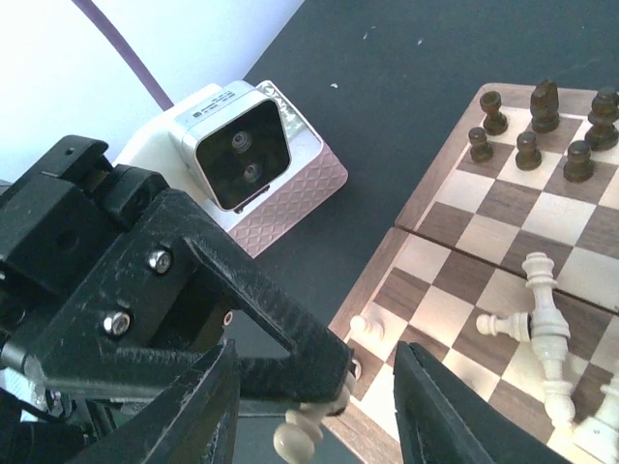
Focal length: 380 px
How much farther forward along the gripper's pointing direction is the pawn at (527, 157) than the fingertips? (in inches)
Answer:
That'd be 7in.
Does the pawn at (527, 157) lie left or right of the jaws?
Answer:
Should be right.
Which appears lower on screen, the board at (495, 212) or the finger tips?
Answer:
The finger tips are lower in the image.
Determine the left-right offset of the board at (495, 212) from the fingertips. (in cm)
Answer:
Maybe 12cm right.
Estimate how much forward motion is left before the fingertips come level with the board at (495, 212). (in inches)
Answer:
Looks like 6in.
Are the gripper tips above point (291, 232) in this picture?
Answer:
No.
